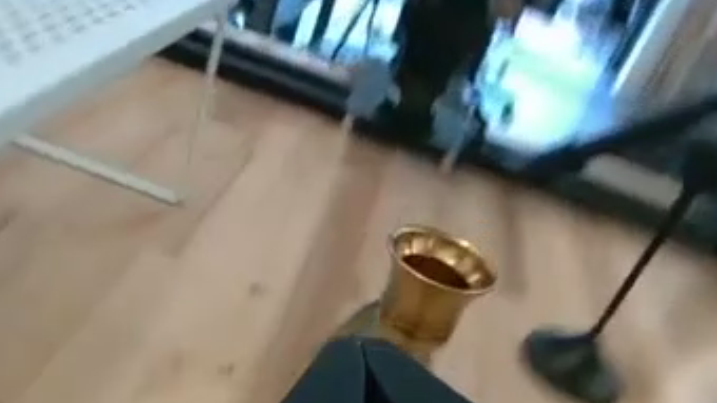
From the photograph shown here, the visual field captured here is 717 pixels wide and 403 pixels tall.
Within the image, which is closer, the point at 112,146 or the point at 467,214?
the point at 112,146

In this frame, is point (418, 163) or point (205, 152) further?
point (418, 163)

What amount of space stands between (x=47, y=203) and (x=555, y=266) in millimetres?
417

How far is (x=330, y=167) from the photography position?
2.077 feet

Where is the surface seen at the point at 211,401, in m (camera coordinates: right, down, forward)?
(-0.075, 0.103, 0.339)

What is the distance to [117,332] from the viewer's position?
1.176 ft

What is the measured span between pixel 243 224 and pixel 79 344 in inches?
6.99

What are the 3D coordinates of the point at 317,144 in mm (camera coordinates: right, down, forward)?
(-42, -54, 671)

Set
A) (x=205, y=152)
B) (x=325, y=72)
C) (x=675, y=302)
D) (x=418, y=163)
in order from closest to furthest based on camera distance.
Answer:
(x=205, y=152) < (x=675, y=302) < (x=418, y=163) < (x=325, y=72)

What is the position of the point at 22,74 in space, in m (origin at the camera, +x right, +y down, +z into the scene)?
(-0.117, -0.044, 0.232)

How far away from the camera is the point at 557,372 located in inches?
17.78

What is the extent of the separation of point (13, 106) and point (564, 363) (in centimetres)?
37.3

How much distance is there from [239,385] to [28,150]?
0.260m

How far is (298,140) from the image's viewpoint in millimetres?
668

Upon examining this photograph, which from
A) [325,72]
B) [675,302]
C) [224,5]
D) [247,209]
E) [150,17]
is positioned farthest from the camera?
[325,72]

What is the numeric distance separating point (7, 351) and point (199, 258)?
0.145m

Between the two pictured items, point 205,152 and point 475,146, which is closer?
point 205,152

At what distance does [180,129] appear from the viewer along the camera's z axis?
603mm

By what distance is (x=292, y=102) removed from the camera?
747mm

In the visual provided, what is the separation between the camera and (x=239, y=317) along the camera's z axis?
40.4 cm

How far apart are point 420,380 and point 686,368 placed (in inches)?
20.16

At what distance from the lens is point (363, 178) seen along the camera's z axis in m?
0.637

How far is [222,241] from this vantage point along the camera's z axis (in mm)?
469
